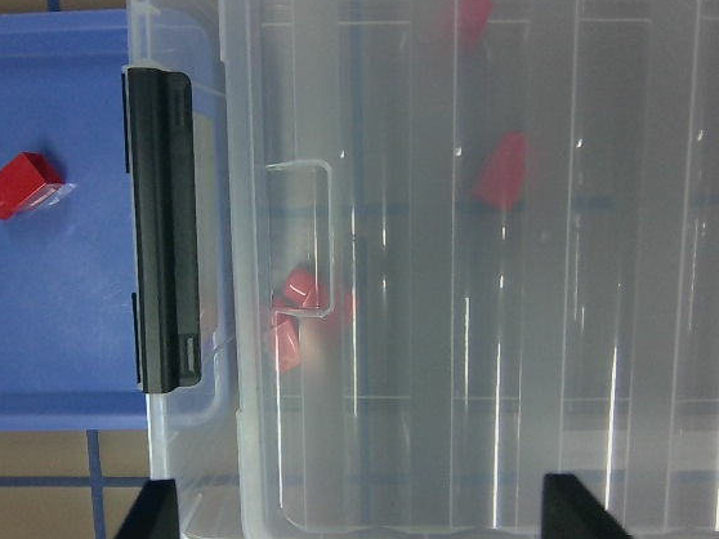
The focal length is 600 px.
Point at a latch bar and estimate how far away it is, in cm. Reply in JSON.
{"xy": [166, 266], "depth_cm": 31.8}
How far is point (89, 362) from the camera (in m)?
0.506
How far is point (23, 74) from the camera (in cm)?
47.0
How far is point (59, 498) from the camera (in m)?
0.528
